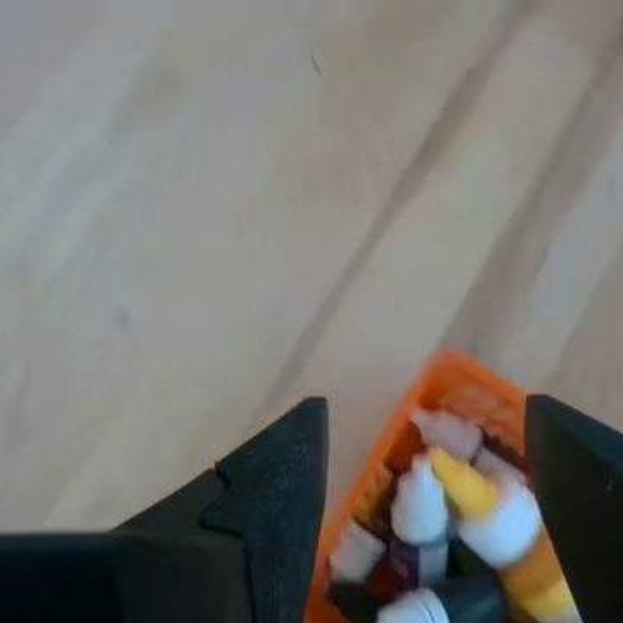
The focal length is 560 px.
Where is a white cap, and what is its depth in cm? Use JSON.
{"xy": [419, 511], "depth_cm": 17.7}
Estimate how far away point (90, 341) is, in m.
0.21
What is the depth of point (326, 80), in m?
0.23
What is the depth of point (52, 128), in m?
0.21
